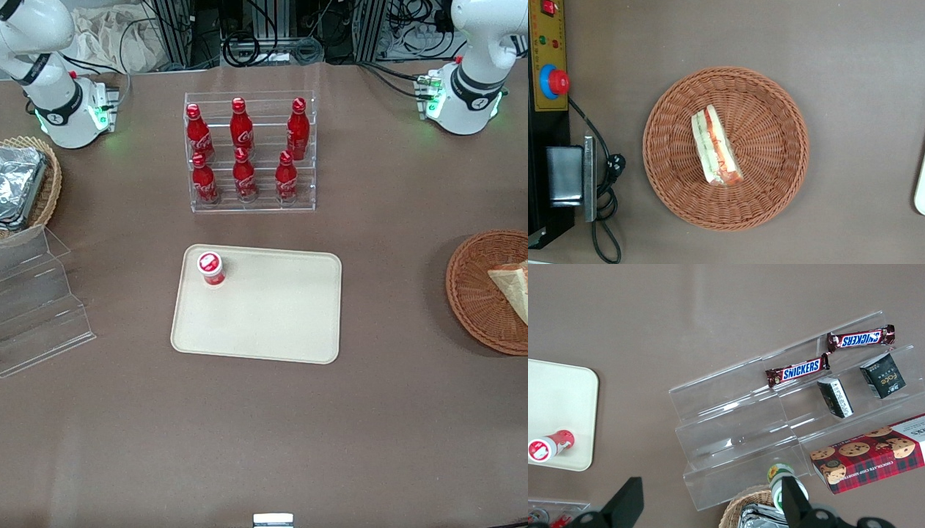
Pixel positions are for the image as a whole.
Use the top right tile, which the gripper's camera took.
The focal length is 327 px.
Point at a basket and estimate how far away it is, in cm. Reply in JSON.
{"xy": [766, 121], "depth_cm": 60.2}
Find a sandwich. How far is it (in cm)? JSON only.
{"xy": [715, 147], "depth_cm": 52.9}
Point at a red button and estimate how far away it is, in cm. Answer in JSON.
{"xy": [554, 81], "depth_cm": 52.7}
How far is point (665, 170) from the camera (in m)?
0.601
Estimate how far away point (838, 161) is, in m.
0.626
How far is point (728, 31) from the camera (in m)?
0.589
